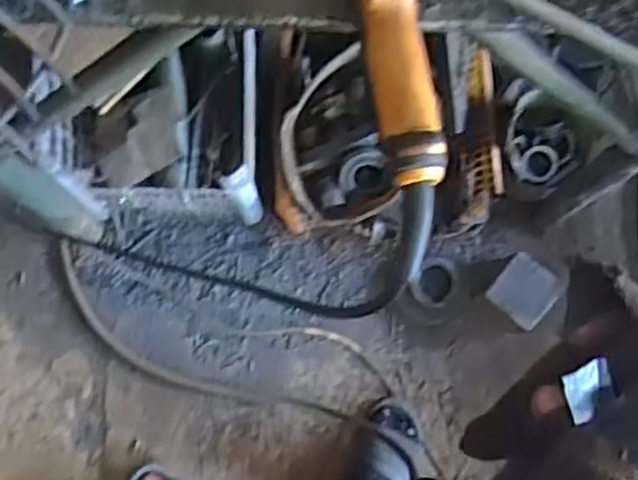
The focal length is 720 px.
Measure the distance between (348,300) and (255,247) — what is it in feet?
0.611

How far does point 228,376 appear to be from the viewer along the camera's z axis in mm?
1240

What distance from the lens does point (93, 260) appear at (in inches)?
49.55

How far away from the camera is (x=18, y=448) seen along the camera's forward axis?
4.003ft

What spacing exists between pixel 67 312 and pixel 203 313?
0.231 meters

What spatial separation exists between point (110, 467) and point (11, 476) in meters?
0.165

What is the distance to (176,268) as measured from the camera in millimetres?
1264

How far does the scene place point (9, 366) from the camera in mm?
1237

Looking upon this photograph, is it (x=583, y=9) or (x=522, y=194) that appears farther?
(x=522, y=194)

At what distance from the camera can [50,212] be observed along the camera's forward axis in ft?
3.486

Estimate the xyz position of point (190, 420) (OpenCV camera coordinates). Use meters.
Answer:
(-0.220, 0.309, 1.230)

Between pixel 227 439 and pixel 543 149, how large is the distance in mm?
727

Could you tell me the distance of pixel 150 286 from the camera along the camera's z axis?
125.8 cm

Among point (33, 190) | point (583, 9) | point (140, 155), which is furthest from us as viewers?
point (140, 155)

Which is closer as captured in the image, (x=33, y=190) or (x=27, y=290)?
(x=33, y=190)

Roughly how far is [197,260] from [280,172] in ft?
0.814

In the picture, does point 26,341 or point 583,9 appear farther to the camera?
point 26,341

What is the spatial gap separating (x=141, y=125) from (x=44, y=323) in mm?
389

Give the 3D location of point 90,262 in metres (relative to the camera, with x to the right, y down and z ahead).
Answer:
(-0.390, 0.040, 1.257)

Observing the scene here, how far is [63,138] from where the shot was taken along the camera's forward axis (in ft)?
3.701

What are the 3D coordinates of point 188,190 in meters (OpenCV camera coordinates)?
(-0.196, -0.074, 1.103)

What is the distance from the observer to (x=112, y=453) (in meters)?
1.213

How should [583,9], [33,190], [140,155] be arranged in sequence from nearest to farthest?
[583,9] < [33,190] < [140,155]
